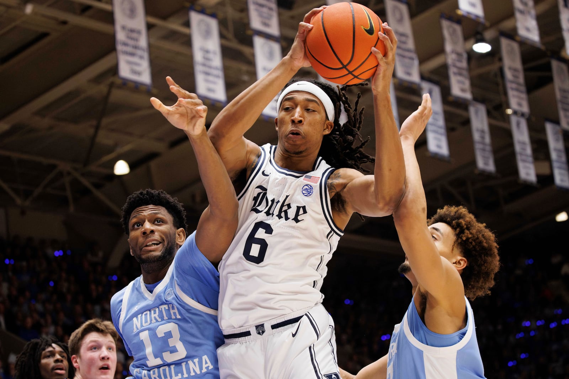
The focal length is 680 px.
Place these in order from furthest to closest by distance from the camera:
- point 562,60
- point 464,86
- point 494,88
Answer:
1. point 494,88
2. point 562,60
3. point 464,86

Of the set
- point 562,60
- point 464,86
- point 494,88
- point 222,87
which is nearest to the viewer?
point 222,87

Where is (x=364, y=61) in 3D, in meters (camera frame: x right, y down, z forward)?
(0.37, -0.59, 3.14)

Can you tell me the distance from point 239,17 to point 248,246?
9025 mm

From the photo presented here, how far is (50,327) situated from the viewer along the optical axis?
1162 centimetres

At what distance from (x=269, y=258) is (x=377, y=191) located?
580 mm

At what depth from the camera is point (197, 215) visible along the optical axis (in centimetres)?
1803

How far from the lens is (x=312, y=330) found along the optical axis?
3.12 m

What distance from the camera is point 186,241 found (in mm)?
3584

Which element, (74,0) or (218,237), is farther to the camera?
(74,0)

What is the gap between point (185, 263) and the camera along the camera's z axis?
11.6 ft

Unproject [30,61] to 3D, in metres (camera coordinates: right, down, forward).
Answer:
(-4.45, -2.25, 11.93)

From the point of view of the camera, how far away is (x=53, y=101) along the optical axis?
44.0 feet

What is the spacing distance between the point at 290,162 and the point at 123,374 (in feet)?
27.3

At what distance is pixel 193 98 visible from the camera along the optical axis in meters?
3.05

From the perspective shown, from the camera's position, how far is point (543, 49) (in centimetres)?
1305

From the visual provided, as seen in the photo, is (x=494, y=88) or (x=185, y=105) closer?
(x=185, y=105)

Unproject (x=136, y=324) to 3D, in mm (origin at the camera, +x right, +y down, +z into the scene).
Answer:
(-800, 726, 3662)

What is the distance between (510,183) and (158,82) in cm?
1257

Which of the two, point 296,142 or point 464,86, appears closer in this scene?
point 296,142

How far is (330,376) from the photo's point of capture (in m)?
3.05

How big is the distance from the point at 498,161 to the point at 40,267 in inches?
512

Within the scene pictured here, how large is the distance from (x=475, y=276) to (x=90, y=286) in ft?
38.1
